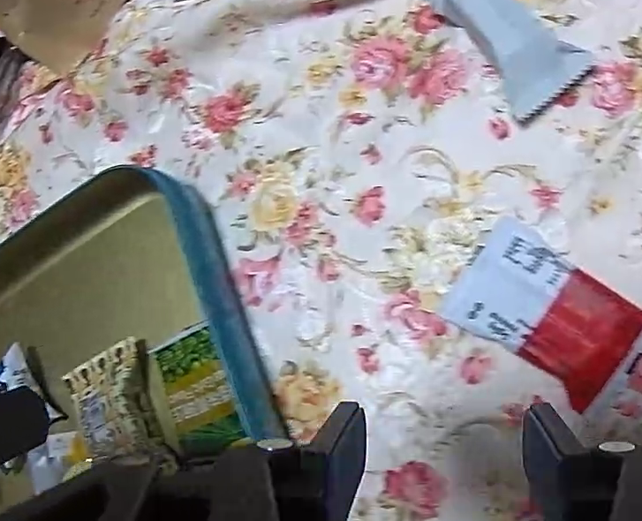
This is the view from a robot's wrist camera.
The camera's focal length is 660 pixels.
From this vantage point, how far off is the grey-white packet at (510,41)? Use centimetres. Digits only.
=> 24.3
Next: the red-white packet at (550,314) or the tray at (219,261), which is closer to the camera?
=> red-white packet
Please report the distance between the lens and the point at (363,94). Use centimetres. Digits only.
=> 28.8
Distance from the grey-white packet at (510,41) to the point at (363,94)? Use centimetres. Digits only.
=> 7.3
